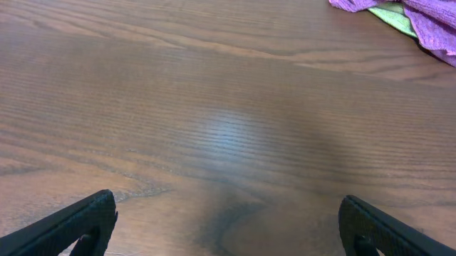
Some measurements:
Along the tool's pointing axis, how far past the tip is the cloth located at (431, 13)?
Estimated 29.7 cm.
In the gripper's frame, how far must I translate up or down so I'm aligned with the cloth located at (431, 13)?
You'd move 8.2 cm up.
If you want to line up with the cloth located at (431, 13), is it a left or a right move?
Right!
